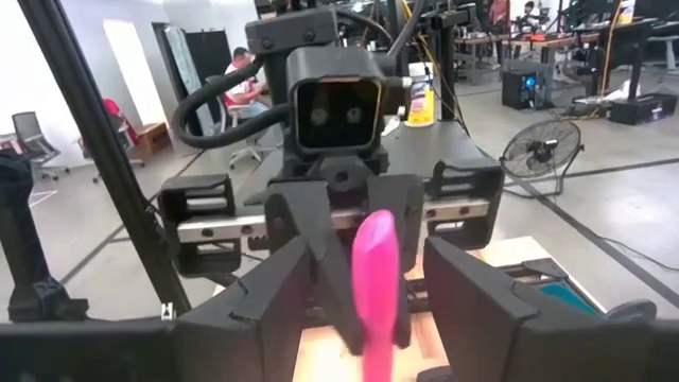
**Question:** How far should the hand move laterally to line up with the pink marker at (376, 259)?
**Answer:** right: 2 mm

